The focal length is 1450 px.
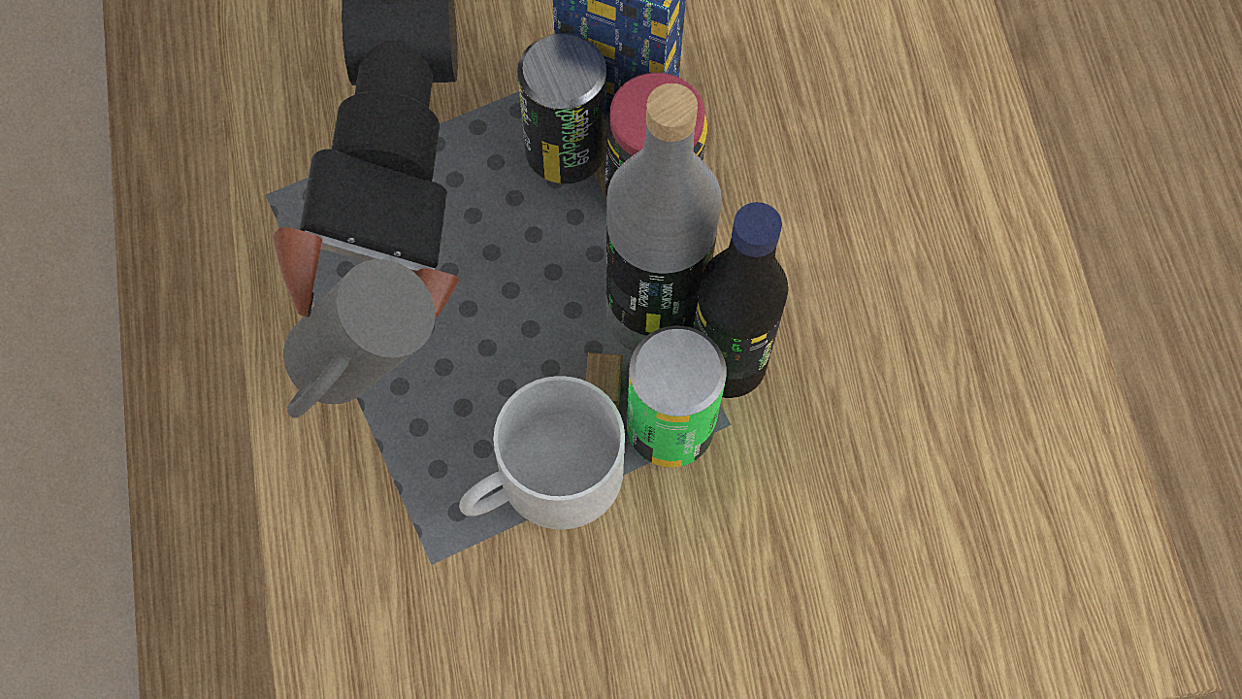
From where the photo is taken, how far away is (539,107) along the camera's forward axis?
106.9 centimetres

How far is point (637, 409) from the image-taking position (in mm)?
1002

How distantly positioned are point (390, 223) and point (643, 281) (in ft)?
0.595

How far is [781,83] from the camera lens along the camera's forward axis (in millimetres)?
1212

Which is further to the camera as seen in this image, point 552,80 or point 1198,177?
point 1198,177

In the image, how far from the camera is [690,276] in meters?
0.994

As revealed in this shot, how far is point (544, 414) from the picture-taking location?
1.087 metres

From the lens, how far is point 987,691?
102.3cm

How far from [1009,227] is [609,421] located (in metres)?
0.371

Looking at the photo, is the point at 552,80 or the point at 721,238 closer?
the point at 552,80

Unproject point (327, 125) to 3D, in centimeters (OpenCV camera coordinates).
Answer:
(-24.2, -18.4, 119.1)

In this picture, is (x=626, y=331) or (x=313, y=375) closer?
(x=313, y=375)

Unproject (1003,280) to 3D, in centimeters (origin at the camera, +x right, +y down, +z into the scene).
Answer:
(30.3, -5.5, 114.5)

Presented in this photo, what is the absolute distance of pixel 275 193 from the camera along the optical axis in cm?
116.6

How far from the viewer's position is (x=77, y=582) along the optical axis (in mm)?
1670

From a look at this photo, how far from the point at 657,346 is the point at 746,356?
0.076 metres

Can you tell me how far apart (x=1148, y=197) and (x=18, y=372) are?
5.115ft
